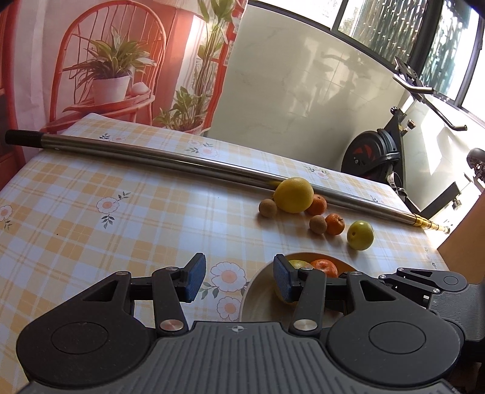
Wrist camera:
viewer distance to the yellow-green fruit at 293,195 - 13in
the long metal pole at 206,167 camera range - 14in
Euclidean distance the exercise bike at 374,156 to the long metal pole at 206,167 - 47in
